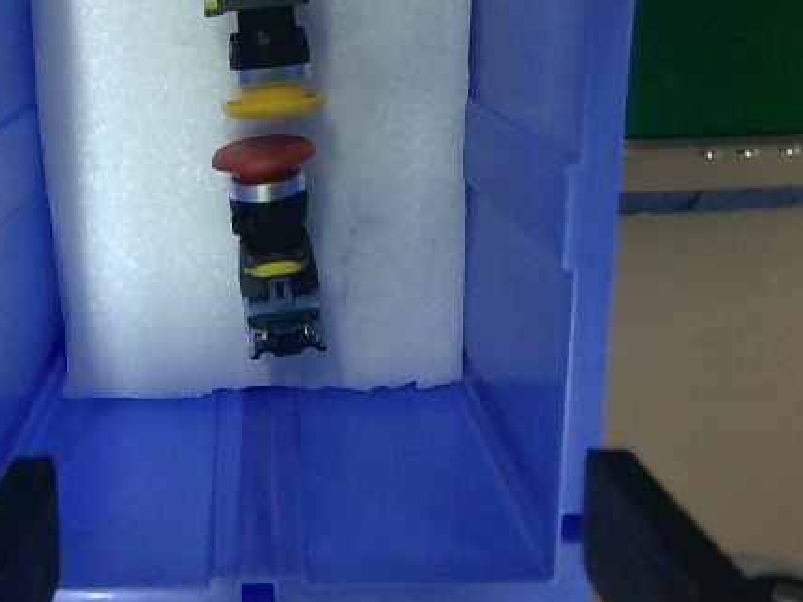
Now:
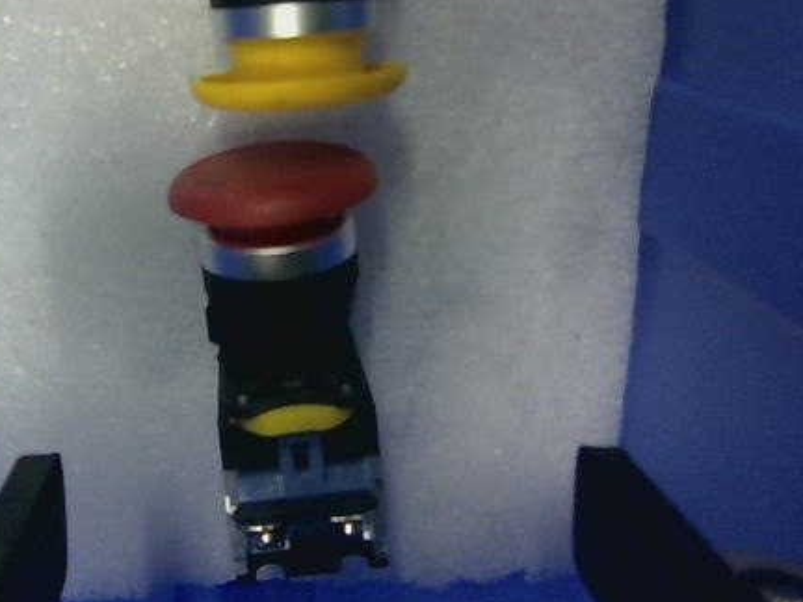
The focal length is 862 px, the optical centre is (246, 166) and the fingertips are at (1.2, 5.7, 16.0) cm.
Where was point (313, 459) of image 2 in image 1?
[286, 292]
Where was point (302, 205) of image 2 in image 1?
[277, 162]
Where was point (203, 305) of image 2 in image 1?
[230, 218]
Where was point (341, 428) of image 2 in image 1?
[298, 273]
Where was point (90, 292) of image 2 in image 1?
[170, 220]
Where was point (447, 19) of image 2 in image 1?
[353, 69]
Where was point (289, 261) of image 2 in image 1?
[272, 191]
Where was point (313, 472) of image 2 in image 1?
[286, 299]
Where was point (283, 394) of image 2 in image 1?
[270, 257]
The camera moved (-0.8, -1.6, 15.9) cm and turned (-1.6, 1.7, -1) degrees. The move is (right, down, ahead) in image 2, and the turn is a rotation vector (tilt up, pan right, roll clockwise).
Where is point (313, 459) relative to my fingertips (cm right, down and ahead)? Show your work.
Same point in image 1: (286, 292)
Lens distortion: small
With the camera's turn undone = (286, 292) rotated by (1.6, -1.7, 1) degrees = (258, 268)
Parallax in y = 268 − 459 = -191 px
Pixels from centre = 268 − 166 = 102 px
Depth = (focal length × move down − pixels from centre × move ahead) / parallax = (862 × (-1.6) − 102 × 15.9) / (-191) = (-1379.2 − 1621.8) / (-191) = -3001 / (-191) = 15.7 cm
Right of the camera = (x − centre x) × depth / focal length = (313 − 246) × 15.7 / 862 = 1.2 cm
Down from the camera = (y − centre y) × depth / focal length = (459 − 166) × 15.7 / 862 = 5.3 cm
Offset = (right, down, depth) − fingertips = (1.2, 5.3, 15.7) − (1.2, 5.7, 16.0) = (0.0, -0.4, -0.3) cm
Between the fingers? yes
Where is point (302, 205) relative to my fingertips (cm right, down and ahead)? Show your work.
Same point in image 1: (277, 162)
Lens distortion: small
With the camera's turn undone = (277, 162) rotated by (1.6, -1.7, 1) degrees = (252, 138)
Parallax in y = 138 − 205 = -67 px
Pixels from centre = 138 − 166 = -28 px
Depth = (focal length × move down − pixels from centre × move ahead) / parallax = (862 × (-1.6) − (-28) × 15.9) / (-67) = (-1379.2 − (-445.2)) / (-67) = -934 / (-67) = 13.9 cm
Right of the camera = (x − centre x) × depth / focal length = (302 − 246) × 13.9 / 862 = 0.9 cm
Down from the camera = (y − centre y) × depth / focal length = (205 − 166) × 13.9 / 862 = 0.6 cm
Offset = (right, down, depth) − fingertips = (0.9, 0.6, 13.9) − (1.2, 5.7, 16.0) = (-0.3, -5.1, -2.1) cm
Between the fingers? no
